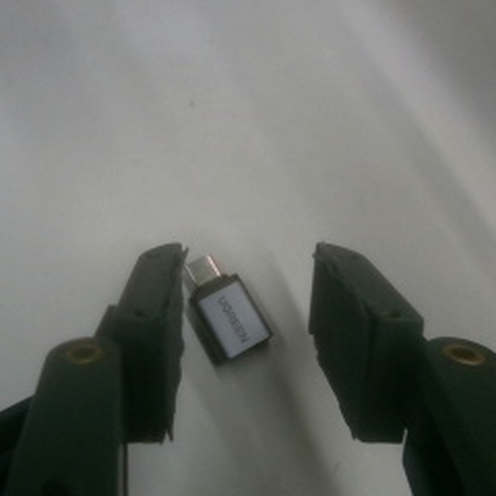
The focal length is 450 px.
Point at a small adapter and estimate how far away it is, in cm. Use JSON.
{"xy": [232, 327], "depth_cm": 11.0}
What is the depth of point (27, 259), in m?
0.121
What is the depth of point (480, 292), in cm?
12.4
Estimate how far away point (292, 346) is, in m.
0.117
